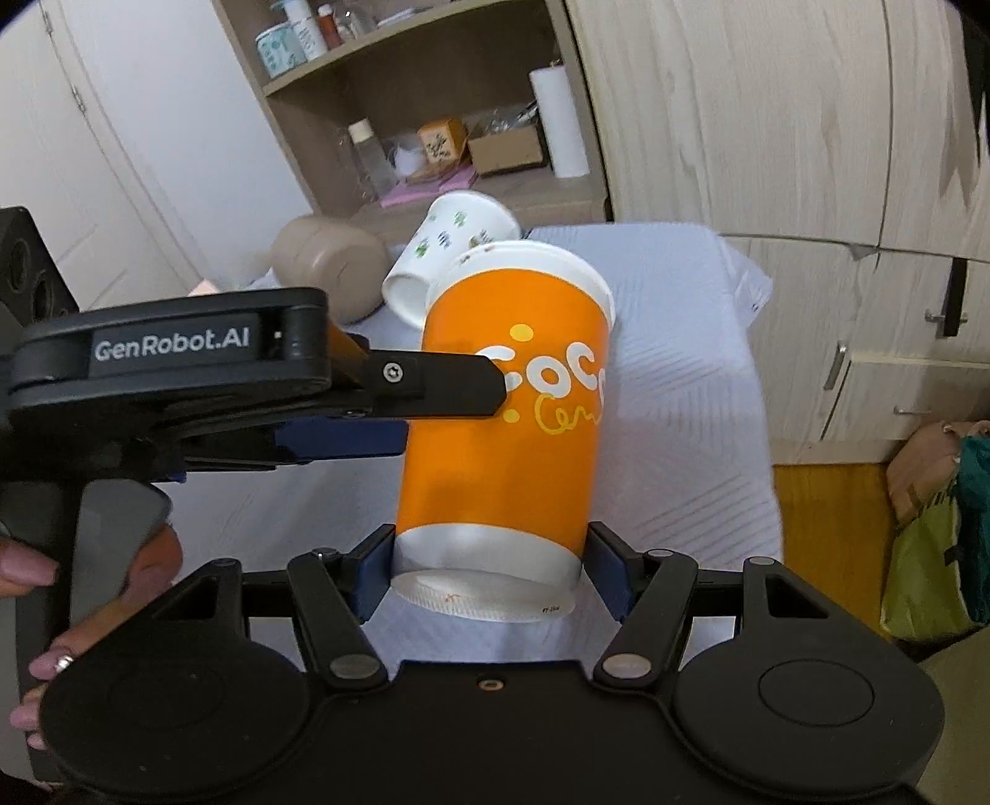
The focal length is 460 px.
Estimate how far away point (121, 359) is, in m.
0.06
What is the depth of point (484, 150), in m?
0.66
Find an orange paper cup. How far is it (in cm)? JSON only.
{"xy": [496, 496], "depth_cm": 11.6}
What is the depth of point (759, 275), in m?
0.32
